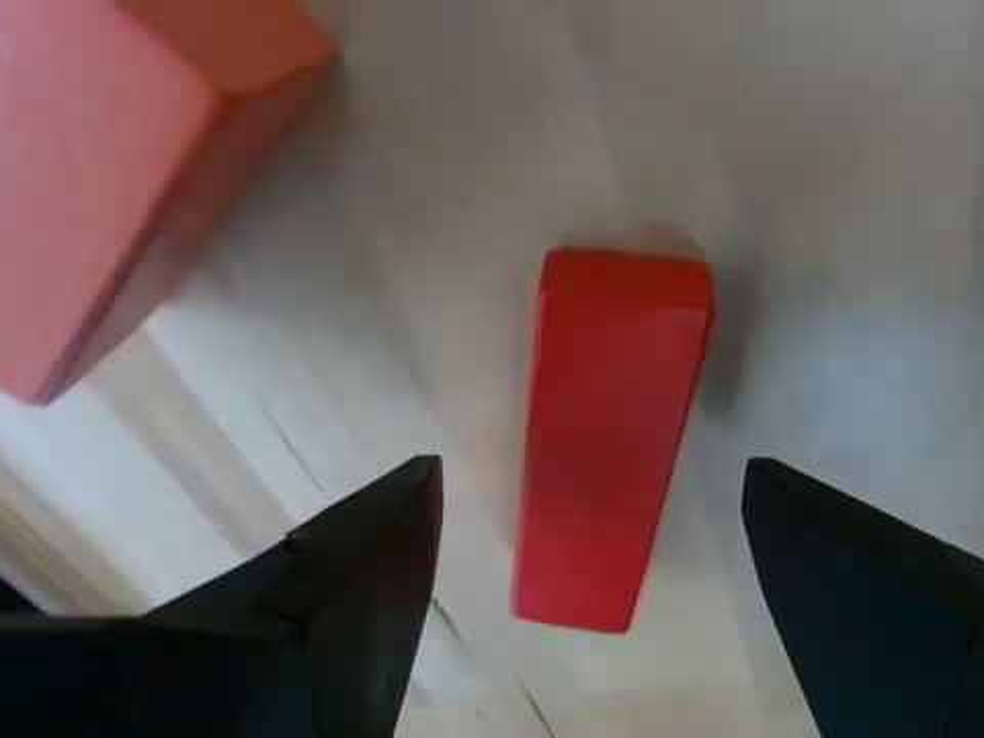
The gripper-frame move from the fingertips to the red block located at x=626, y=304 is 0.00 m to the right, 0.03 m up and 0.01 m back.
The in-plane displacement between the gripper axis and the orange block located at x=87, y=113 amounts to 0.06 m to the left and 0.06 m up.
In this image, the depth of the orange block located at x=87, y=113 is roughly 0.07 m.
